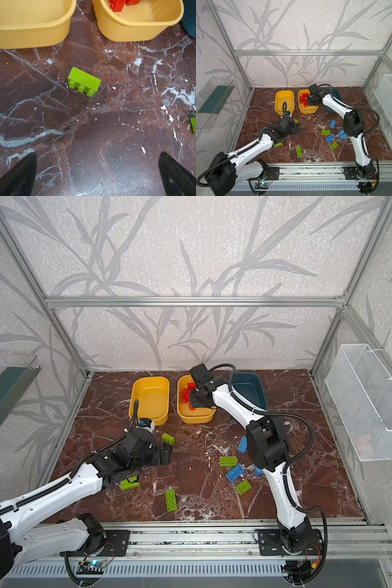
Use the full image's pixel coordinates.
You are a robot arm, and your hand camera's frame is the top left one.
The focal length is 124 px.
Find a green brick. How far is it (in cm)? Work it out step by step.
Pixel: (84, 83)
Edge pixels: (69, 75), (97, 89)
Apparent size = √((97 - 69)² + (89 - 75)²) = 31 px
Real size ≈ 4.8 cm
Distance = focal length × real size / apparent size = 124 × 4.8 / 31 = 19.2 cm
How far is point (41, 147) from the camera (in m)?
0.183
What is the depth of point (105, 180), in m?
0.192
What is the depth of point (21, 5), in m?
0.225
